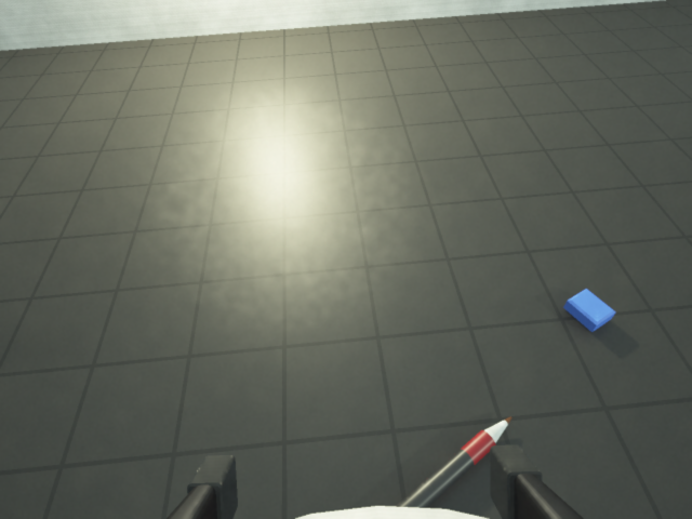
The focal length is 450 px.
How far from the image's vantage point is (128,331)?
0.963 ft

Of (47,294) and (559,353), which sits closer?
(559,353)

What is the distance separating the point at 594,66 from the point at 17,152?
0.621m

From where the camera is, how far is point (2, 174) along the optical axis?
414 mm

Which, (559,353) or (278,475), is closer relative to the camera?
(278,475)

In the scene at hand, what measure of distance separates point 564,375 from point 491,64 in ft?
1.305

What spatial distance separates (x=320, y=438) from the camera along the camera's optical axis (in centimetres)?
24.3

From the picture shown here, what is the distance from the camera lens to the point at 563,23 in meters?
0.592

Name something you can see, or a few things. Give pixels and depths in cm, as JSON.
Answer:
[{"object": "block", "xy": [589, 309], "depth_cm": 27.9}, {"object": "pen", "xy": [454, 467], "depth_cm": 22.1}]

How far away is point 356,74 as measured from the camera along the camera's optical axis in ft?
1.703

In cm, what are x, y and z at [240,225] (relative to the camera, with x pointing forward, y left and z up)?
(35.7, 8.4, 2.7)

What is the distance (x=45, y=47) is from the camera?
23.71 inches

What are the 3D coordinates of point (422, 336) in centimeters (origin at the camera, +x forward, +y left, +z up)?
(28.3, -4.8, -4.9)

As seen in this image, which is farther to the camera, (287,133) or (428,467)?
(287,133)

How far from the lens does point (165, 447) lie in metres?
0.243

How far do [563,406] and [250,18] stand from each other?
0.592 meters

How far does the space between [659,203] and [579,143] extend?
0.302 feet

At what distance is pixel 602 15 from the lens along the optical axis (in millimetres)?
604
